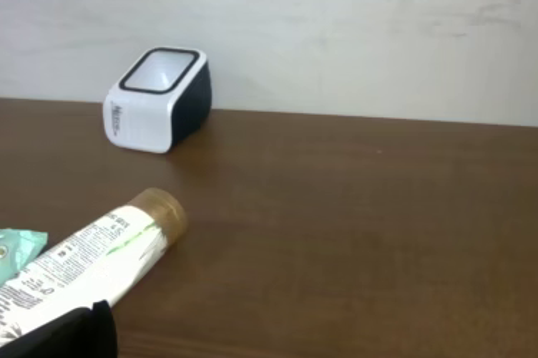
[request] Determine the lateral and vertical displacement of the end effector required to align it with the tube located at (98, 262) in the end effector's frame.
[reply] left by 6.3 in / down by 4.6 in
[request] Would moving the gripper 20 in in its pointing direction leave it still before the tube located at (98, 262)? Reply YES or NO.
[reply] NO
